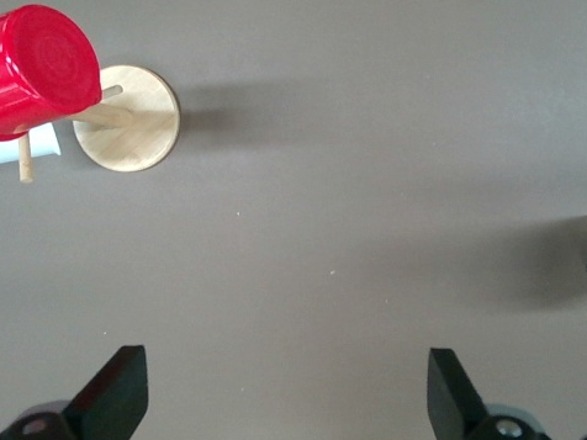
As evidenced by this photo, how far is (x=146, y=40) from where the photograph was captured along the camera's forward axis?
56.3 centimetres

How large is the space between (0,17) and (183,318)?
411mm

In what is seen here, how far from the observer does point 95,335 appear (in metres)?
0.62

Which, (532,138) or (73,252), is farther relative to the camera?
(73,252)

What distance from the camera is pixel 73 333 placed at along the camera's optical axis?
0.62 m

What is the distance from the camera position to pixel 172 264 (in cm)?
59.9

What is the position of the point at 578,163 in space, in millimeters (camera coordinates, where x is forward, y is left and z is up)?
(546, -339, 67)

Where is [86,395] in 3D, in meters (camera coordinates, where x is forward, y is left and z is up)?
(0.124, 0.052, -0.044)

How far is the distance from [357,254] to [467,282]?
14.0cm

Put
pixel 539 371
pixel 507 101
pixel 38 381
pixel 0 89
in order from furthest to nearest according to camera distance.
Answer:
pixel 38 381 > pixel 539 371 > pixel 507 101 > pixel 0 89

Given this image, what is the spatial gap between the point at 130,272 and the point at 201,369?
15.0cm

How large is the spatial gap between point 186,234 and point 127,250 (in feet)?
0.25

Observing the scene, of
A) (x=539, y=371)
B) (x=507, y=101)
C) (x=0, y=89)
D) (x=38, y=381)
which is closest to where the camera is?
(x=0, y=89)

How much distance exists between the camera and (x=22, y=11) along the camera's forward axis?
0.27 metres

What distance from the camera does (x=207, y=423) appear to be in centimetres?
62.4

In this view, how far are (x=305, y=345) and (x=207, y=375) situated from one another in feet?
0.42

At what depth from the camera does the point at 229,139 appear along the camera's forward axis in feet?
1.88

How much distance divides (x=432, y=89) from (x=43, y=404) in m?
0.63

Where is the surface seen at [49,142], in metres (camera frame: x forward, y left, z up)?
(0.449, 0.226, 0.072)

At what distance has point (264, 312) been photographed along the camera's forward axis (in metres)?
0.60

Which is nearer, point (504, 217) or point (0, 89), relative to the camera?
point (0, 89)

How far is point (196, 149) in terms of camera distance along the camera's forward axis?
577 mm

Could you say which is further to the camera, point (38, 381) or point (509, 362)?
point (38, 381)
